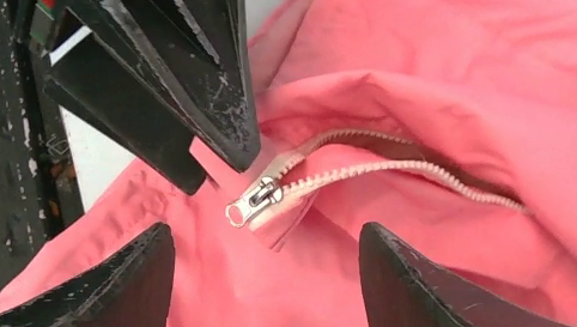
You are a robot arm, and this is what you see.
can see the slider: Y
